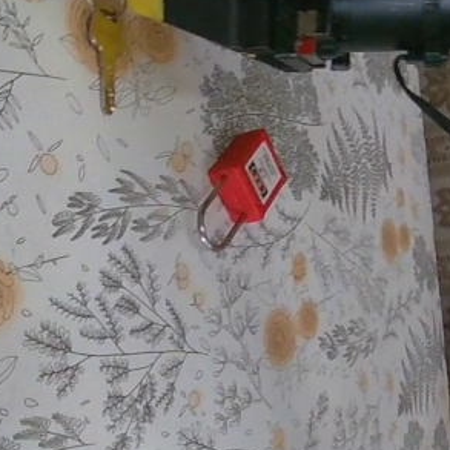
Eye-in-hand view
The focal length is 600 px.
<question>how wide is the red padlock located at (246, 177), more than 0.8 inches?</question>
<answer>Yes.</answer>
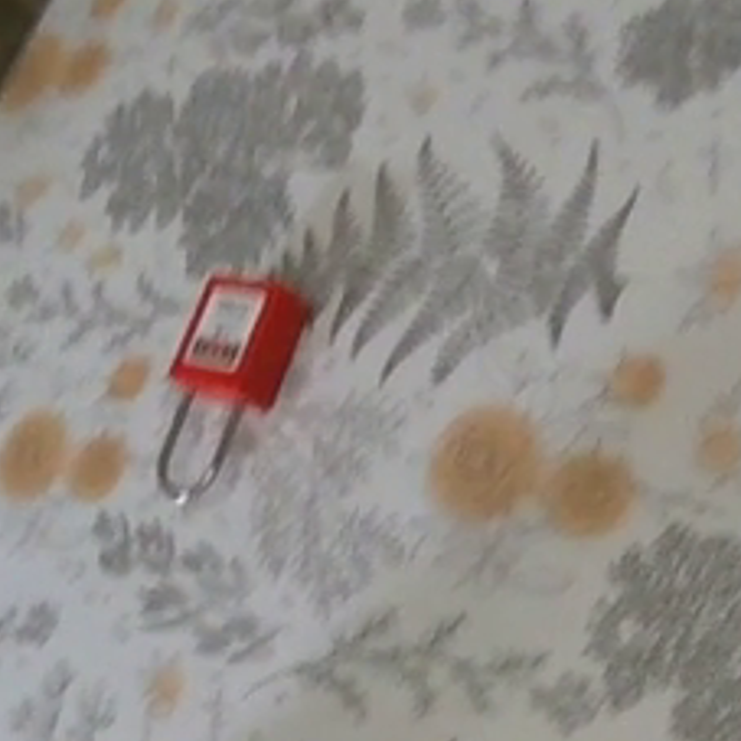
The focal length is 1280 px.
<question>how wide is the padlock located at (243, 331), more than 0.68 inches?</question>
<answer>Yes.</answer>
